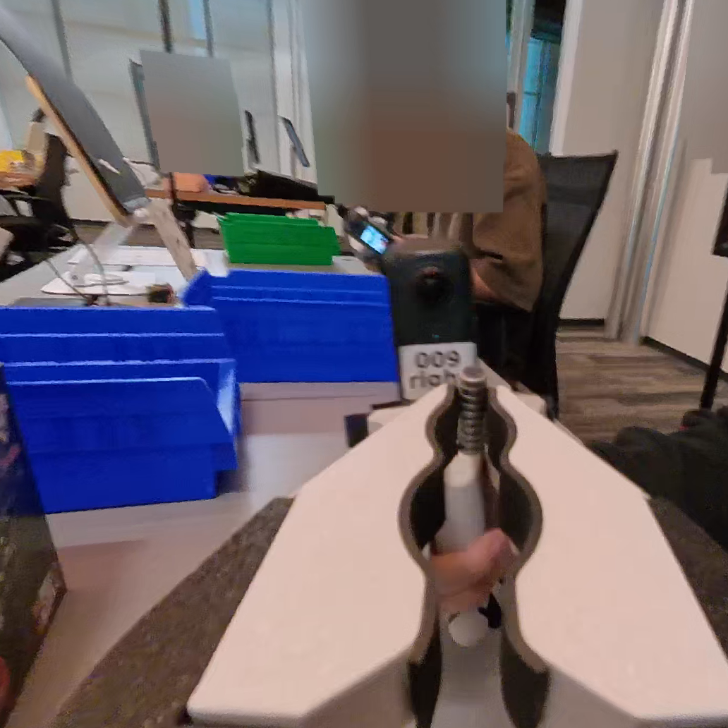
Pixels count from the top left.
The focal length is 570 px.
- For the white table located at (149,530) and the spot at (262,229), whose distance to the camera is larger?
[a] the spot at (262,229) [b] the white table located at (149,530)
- a
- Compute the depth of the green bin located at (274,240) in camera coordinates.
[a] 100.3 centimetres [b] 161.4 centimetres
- b
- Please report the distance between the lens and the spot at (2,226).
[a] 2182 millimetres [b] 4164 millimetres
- b
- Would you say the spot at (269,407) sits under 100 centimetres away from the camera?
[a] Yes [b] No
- a
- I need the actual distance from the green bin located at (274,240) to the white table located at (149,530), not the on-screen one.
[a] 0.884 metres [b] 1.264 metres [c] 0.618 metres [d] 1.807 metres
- b
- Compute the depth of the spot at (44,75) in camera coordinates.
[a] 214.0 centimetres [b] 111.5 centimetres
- b
